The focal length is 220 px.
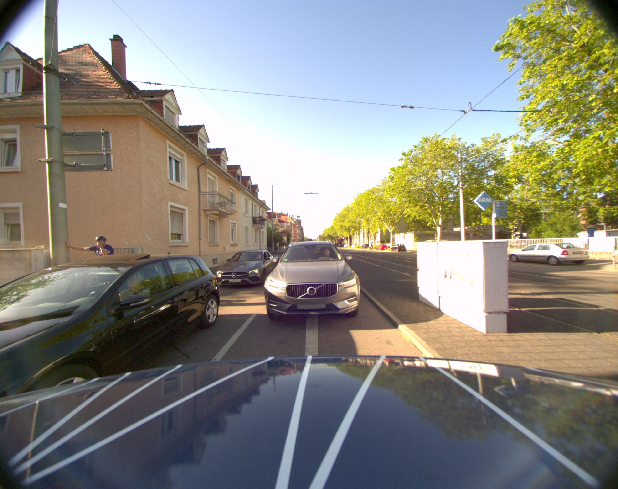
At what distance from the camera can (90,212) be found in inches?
363

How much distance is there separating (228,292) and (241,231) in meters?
15.1

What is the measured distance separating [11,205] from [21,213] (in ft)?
1.92

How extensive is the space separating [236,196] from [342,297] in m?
19.7

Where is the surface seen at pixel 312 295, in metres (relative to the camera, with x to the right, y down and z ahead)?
(0.03, 0.86, 3.83)

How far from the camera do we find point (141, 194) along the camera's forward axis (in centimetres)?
931

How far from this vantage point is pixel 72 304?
3.18 meters

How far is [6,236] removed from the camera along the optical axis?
954cm

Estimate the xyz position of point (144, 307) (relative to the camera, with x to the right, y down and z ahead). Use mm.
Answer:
(-2316, 839, 3037)

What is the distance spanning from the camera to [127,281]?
2695 millimetres

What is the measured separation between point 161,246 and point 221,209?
5304 mm

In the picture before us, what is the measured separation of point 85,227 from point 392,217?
5129cm

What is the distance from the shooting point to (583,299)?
5.50 meters

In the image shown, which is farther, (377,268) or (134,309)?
(377,268)

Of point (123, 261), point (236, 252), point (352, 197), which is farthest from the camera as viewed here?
point (352, 197)

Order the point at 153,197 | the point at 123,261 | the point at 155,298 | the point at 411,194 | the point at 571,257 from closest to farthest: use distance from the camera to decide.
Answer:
the point at 155,298 < the point at 123,261 < the point at 153,197 < the point at 571,257 < the point at 411,194

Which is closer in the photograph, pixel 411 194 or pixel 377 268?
pixel 377 268

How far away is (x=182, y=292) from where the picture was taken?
13.0ft

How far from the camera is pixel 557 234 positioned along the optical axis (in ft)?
68.3

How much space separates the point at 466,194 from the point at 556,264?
16.5m

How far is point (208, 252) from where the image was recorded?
1522 centimetres

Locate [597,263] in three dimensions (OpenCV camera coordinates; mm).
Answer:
(17893, 1044, 13509)

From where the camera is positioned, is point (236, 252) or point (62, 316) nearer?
point (62, 316)
